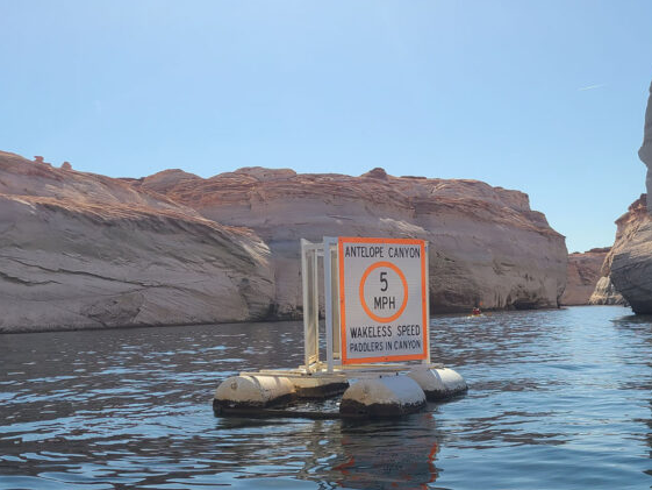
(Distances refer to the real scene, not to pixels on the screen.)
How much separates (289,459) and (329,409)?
11.8 feet

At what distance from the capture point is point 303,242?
481 inches

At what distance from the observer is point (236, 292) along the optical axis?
49.6 meters

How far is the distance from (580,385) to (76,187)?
151 feet

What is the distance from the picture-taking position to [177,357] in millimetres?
20680

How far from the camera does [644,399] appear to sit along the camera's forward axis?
10.2m

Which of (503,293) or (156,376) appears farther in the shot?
(503,293)

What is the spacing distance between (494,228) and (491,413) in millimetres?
58111

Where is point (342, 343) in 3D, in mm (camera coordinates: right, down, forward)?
(244, 1473, 11607)

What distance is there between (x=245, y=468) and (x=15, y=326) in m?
34.8

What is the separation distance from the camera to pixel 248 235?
173 feet

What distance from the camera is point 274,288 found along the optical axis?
5307 centimetres

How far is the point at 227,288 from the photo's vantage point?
4900cm

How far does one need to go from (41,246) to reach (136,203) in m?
14.4

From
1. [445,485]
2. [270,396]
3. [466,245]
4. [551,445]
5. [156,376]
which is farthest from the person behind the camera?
[466,245]

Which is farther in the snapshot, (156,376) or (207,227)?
(207,227)

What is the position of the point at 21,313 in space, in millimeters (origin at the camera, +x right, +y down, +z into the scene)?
(-15015, 3431, 39260)

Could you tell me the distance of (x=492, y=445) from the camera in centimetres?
786

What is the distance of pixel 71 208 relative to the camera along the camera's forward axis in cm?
4367

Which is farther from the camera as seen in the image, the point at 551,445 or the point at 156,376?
the point at 156,376

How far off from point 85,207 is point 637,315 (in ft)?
98.5

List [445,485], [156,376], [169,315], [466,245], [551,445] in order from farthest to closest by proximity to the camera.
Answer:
[466,245], [169,315], [156,376], [551,445], [445,485]

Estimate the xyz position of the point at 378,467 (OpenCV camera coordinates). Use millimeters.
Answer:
(475, 2019, 7028)
